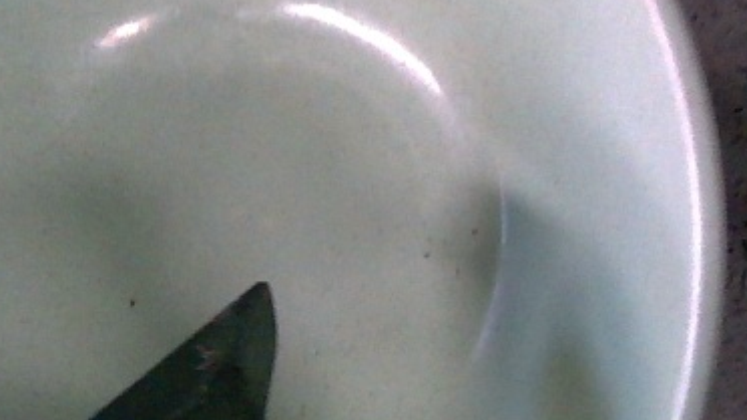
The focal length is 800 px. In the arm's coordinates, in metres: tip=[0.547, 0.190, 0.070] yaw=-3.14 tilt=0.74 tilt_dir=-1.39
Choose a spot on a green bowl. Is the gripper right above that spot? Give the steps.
Green bowl: pixel (250, 139)
Going straight down, the gripper lands at: (554, 305)
Offset right in the image ≈ -0.054 m
Offset up in the image ≈ 0.027 m
Image right, in the arm's axes = (cos(yaw), sin(yaw)) = (cos(-3.14), sin(-3.14)) = (-1.000, -0.002)
Image up, in the arm's axes = (-sin(yaw), cos(yaw)) = (0.002, -1.000)
Move = offset right * image right + offset up * image up = -0.054 * (-1.000, -0.002) + 0.027 * (0.002, -1.000) = (0.054, -0.027) m
New position = tip + move = (0.547, 0.190) + (0.054, -0.027) = (0.601, 0.163) m
Distance to move = sqrt(0.054^2 + (-0.027)^2) = 0.060 m
Lined up (within 0.02 m)? 0.060 >= 0.02, so no
